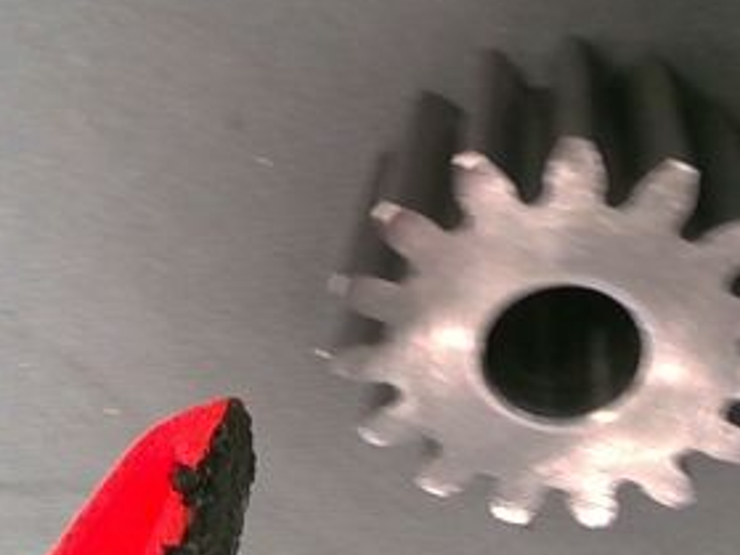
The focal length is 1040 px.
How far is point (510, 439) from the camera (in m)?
0.095
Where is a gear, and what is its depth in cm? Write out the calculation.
Position in the image: (553, 327)
Endpoints: (475, 105), (626, 482)
Size in the image = √((626 - 475)² + (482 - 105)²) = 406 px
Real size ≈ 3.8 cm
Distance from the camera = focal length × real size / size in the image = 1040 × 3.8 / 406 = 9.7 cm
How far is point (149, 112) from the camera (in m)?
0.106
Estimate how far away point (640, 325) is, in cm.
9.1
